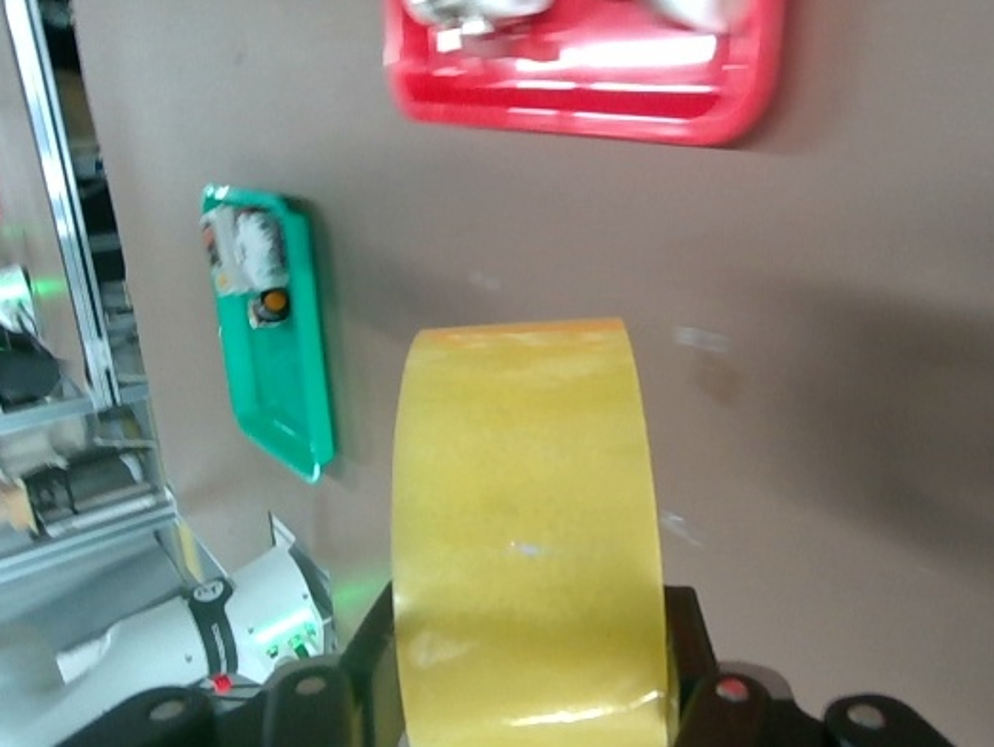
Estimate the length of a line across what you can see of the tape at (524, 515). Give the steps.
Physical size ≈ 5.2 cm
Edge pixels: (393, 566), (657, 547)
Apparent size = √((657 - 393)² + (566 - 547)²) = 265 px
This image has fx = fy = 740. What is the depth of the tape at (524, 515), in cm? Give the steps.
Depth = focal length × physical size / apparent size = 740 × 5.2 / 265 = 14.5 cm
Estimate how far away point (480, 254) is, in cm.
57.6
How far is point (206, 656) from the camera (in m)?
0.93
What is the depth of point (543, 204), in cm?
51.2
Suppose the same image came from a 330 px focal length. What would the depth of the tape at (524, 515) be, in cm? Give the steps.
Depth = focal length × physical size / apparent size = 330 × 5.2 / 265 = 6.5 cm
